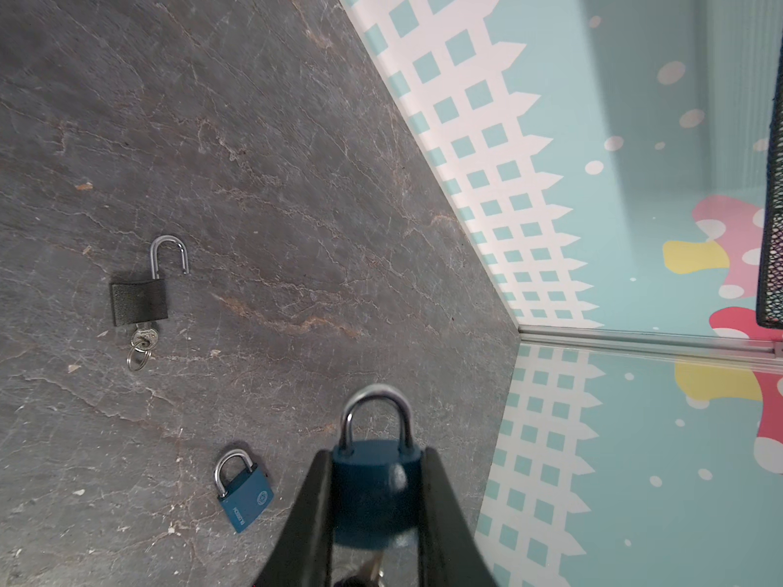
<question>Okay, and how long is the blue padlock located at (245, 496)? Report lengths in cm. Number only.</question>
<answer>5.8</answer>
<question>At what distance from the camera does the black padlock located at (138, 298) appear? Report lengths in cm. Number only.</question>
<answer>22.8</answer>
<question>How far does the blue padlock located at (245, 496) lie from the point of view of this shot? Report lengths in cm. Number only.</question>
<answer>27.9</answer>
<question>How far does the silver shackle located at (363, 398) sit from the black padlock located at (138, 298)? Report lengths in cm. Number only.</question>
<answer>21.2</answer>
